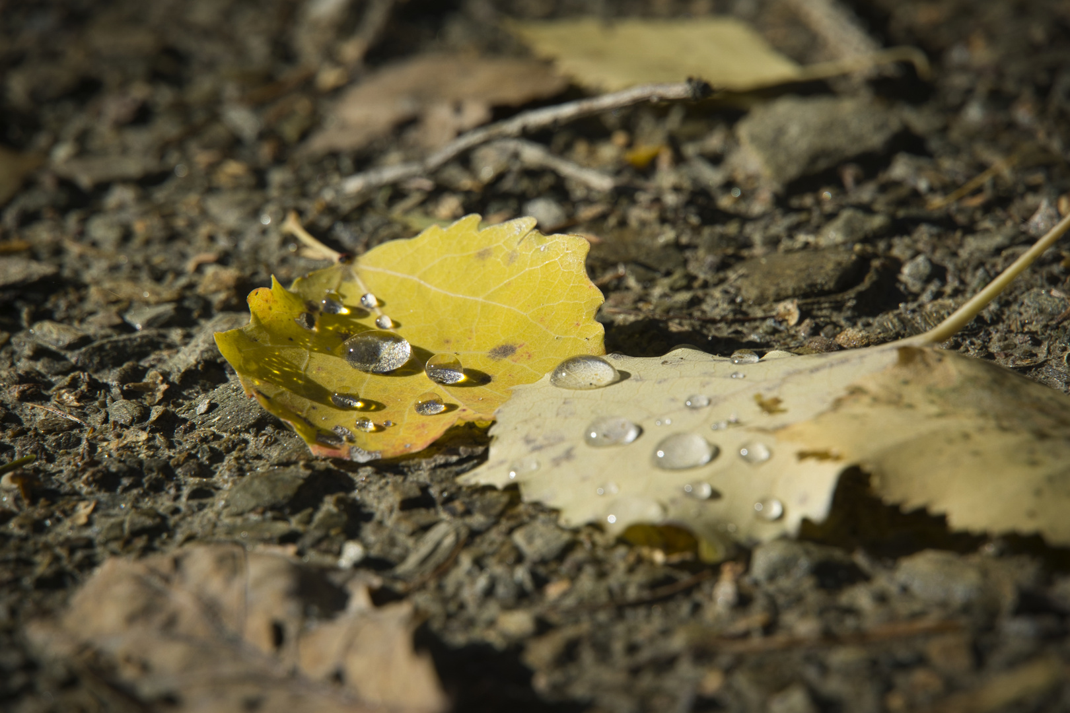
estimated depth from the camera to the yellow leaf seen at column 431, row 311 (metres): 0.114
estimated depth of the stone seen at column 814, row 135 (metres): 0.150
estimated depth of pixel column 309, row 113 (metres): 0.173
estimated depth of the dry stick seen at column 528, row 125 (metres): 0.145
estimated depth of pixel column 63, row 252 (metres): 0.144
